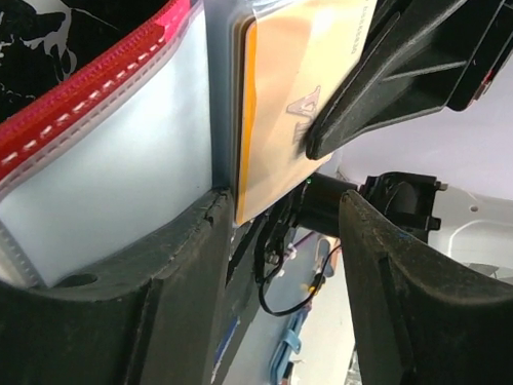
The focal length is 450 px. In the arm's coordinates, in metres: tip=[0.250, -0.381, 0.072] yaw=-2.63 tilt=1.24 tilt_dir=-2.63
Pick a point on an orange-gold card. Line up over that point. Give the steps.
Orange-gold card: pixel (284, 97)
Spot straight below the gripper: (260, 188)
Offset right in the image ≈ 0.012 m
Offset up in the image ≈ 0.035 m
Image right, in the arm's axes = (cos(yaw), sin(yaw)) = (cos(-2.63), sin(-2.63)) = (-0.872, -0.490)
Image up, in the arm's axes = (-sin(yaw), cos(yaw)) = (0.490, -0.872)
Move = offset right × image right + offset up × image up = 0.012 × (-0.872, -0.490) + 0.035 × (0.490, -0.872) = (0.007, -0.036) m
New position = tip + move = (0.250, -0.381) + (0.007, -0.036) = (0.257, -0.417) m
Distance to move = √(0.007² + (-0.036)²) = 0.037 m
Lined up before the move (within 0.02 m)? 0.037 ≥ 0.02, so no
